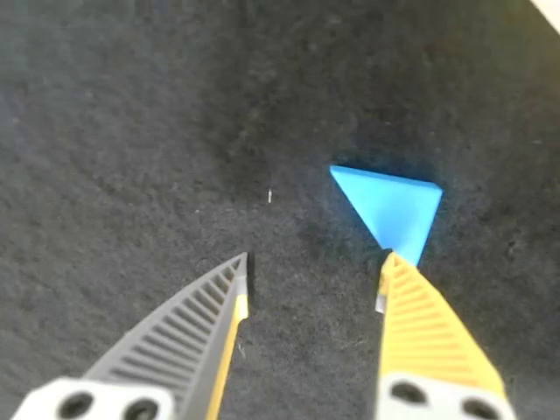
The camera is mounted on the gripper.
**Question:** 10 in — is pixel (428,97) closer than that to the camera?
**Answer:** Yes.

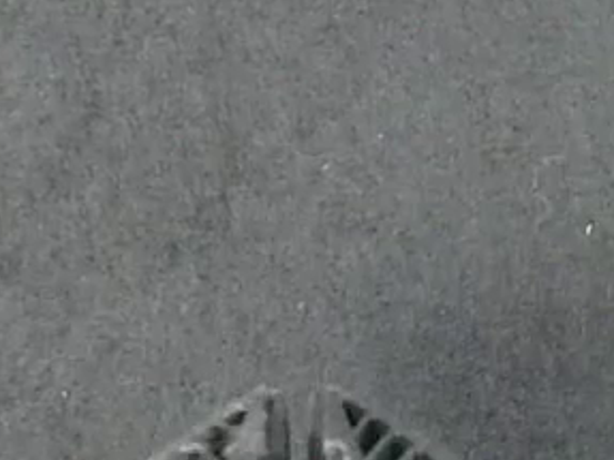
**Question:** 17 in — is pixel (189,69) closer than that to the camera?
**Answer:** Yes.

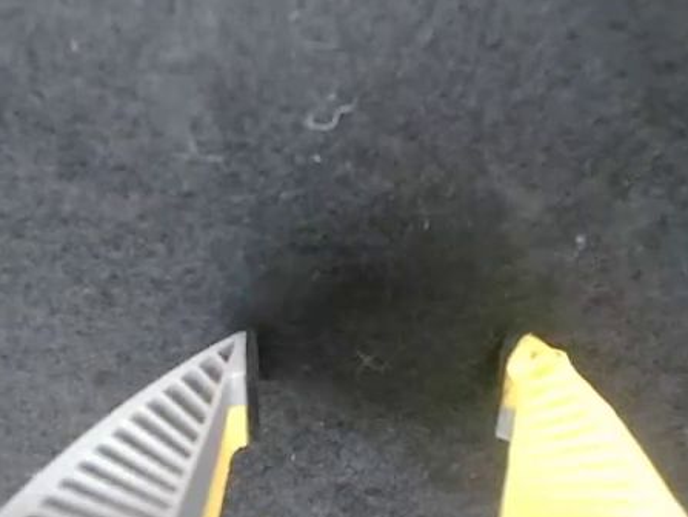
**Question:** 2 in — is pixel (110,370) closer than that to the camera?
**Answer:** No.

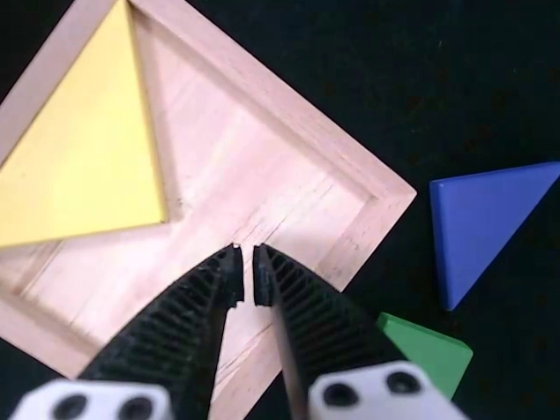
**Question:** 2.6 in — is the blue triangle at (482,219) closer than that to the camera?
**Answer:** No.

